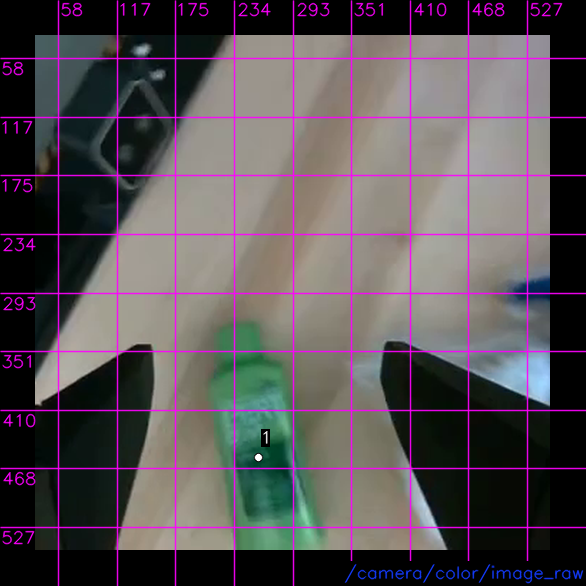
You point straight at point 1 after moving 0.000 m to the left and 0.077 m down.
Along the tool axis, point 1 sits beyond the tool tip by 0.060 m.
